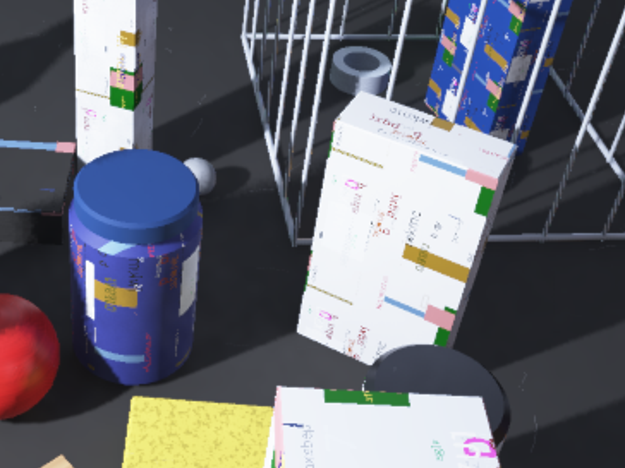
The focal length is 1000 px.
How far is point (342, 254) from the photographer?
587 millimetres

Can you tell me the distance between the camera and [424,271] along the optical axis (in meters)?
0.568

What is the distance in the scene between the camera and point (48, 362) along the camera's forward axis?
541 mm

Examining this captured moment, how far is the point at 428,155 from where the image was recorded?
522 millimetres

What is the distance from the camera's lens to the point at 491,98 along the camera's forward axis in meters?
0.777

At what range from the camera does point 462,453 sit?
13.15 inches

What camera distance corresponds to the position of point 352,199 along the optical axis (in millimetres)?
561

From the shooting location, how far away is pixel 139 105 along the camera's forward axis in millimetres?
681

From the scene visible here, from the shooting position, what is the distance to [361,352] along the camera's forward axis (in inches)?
24.70
